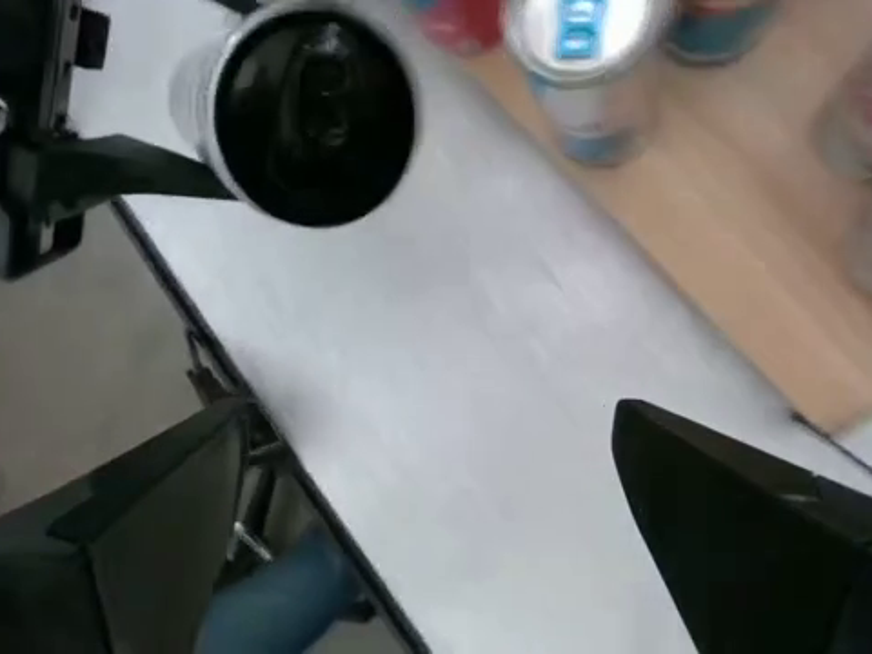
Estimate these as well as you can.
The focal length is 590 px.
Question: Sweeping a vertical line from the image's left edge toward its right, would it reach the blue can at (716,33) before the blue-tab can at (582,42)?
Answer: no

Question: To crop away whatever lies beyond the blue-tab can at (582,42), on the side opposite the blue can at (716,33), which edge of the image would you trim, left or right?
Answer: left

